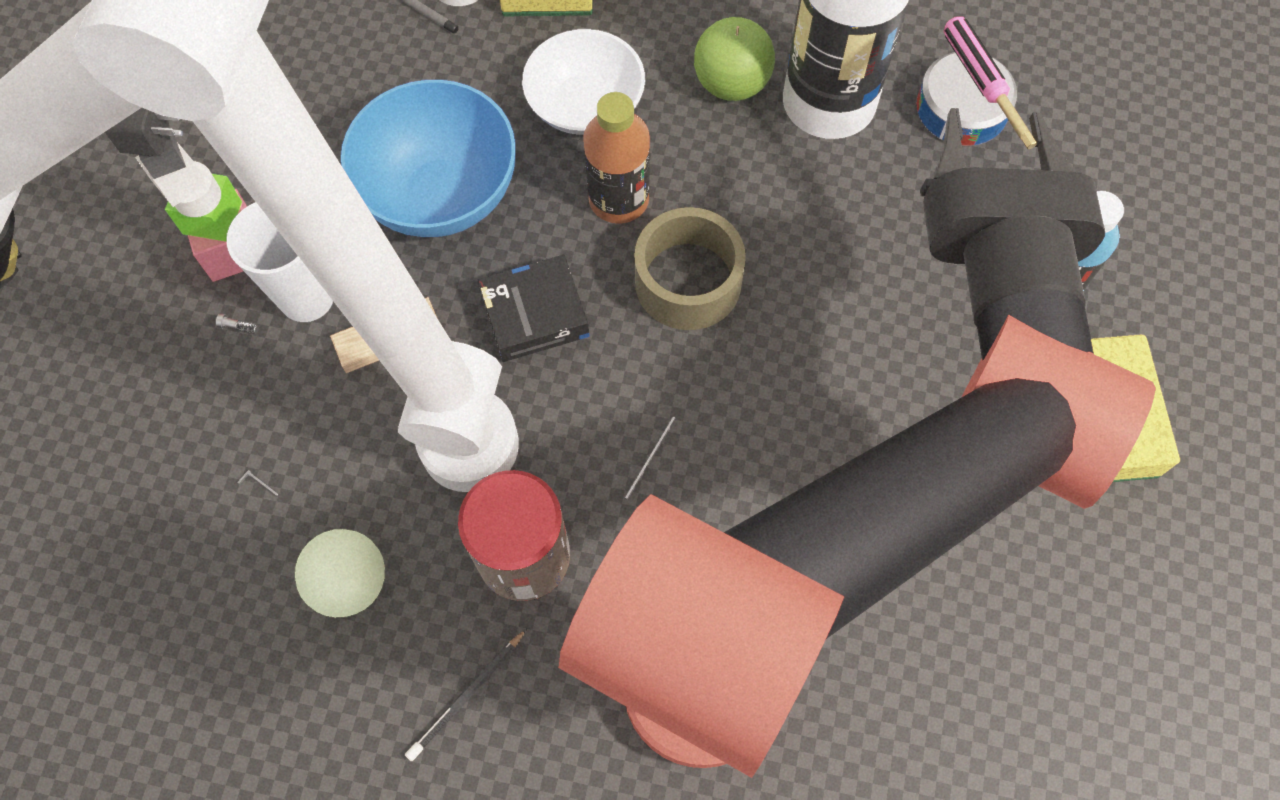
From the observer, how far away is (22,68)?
0.56 meters

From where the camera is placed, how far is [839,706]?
0.89m

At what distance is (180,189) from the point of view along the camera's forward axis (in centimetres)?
92.1

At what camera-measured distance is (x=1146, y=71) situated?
1109mm

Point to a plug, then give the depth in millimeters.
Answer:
(142,133), 848 millimeters

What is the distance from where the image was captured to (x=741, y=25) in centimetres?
104.9

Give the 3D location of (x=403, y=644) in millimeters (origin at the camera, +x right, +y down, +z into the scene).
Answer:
(-184, 190, 912)

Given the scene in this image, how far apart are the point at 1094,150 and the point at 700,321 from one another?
16.04 inches

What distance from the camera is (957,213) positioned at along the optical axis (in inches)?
30.94

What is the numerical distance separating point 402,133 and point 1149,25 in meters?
0.72

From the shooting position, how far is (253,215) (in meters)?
0.94

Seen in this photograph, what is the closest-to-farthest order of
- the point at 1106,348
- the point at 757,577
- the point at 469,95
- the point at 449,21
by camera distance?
1. the point at 757,577
2. the point at 1106,348
3. the point at 469,95
4. the point at 449,21

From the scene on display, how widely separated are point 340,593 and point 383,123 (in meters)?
0.43

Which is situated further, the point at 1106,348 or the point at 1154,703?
the point at 1106,348

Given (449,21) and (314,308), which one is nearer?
(314,308)

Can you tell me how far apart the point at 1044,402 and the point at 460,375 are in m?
0.39

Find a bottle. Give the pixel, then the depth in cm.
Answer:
[617,160], 96.2 cm

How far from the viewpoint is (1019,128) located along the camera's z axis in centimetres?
85.1

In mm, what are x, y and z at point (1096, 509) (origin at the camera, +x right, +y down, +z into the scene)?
(369, 89, 950)
